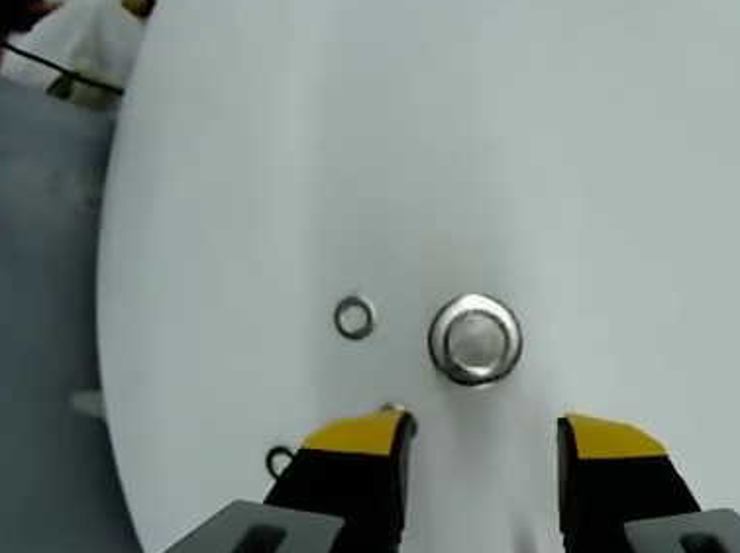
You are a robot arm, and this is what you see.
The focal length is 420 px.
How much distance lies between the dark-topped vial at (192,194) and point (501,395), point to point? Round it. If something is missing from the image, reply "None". None
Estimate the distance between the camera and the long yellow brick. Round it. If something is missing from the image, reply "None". None
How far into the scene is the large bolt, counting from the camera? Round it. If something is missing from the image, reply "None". About 6 in
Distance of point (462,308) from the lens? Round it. About 7 in
